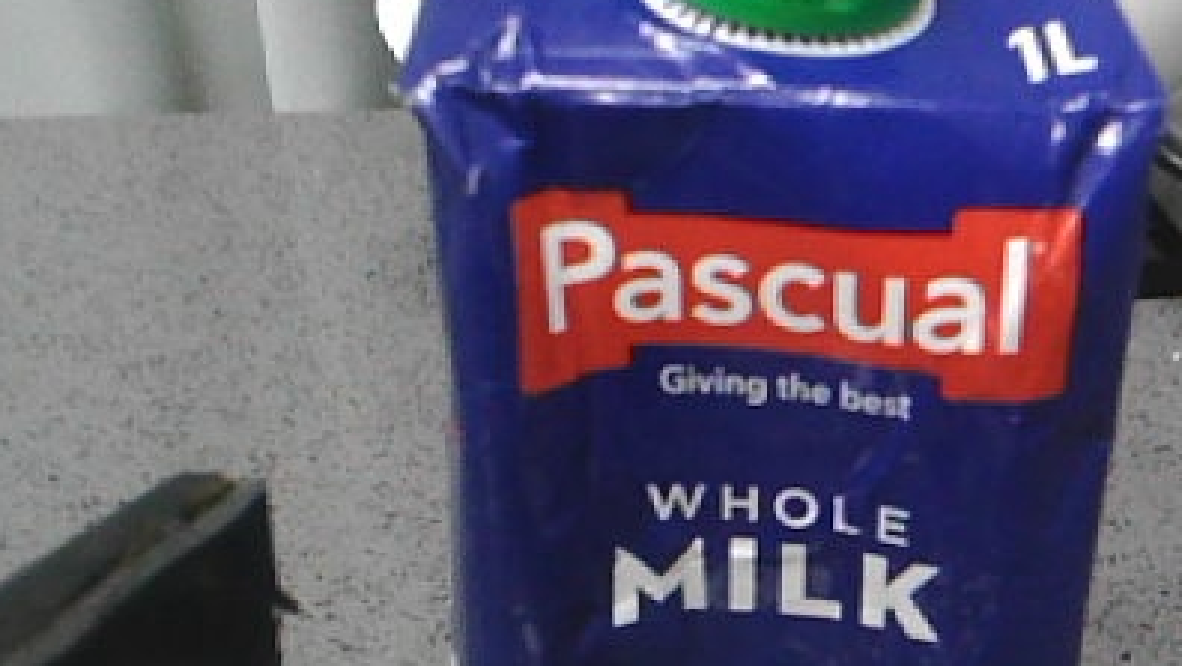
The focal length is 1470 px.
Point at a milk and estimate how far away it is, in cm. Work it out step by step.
Pixel: (777, 473)
Endpoints: (451, 367), (1112, 450)
Size in the image = sqrt((1112 - 451)**2 + (450 - 367)**2) = 666 px
Actual size ~ 6.7 cm
Distance from the camera = focal length * actual size / size in the image = 1470 * 6.7 / 666 = 14.8 cm
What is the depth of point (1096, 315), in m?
0.144
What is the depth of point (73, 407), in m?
0.413
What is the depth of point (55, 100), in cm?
58.6
